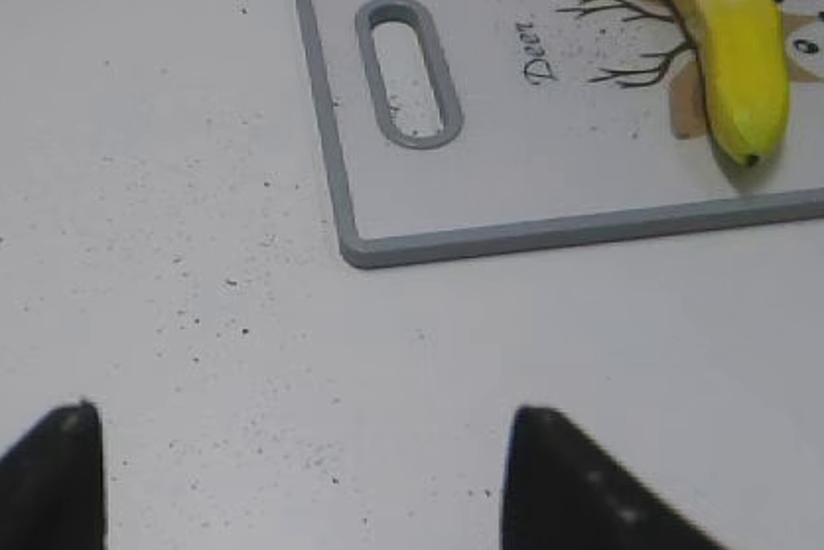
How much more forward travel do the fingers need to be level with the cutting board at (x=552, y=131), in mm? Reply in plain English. Around 334 millimetres forward.
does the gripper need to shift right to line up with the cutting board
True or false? true
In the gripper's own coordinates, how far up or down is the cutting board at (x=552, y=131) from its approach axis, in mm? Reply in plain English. Go 45 millimetres down.
